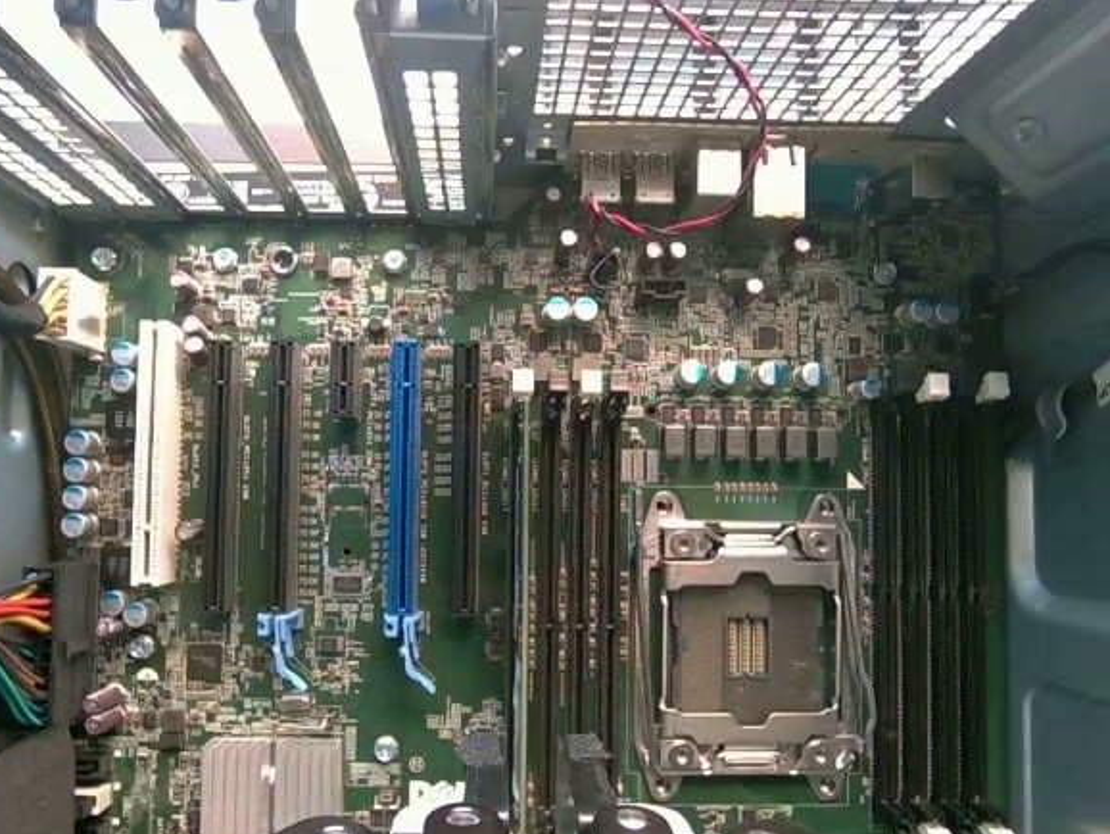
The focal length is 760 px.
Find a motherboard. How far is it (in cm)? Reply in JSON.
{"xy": [434, 494], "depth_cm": 26.0}
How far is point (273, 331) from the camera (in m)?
0.261
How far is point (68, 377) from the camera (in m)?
0.256
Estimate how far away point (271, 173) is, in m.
0.226
